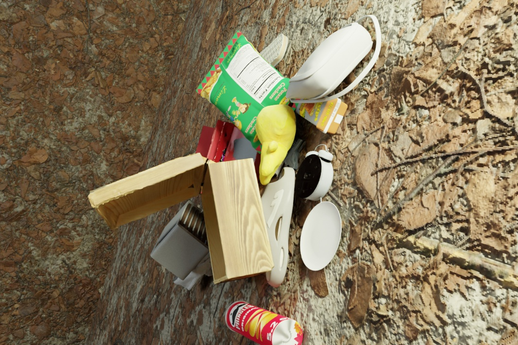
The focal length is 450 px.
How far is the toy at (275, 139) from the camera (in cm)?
101.3
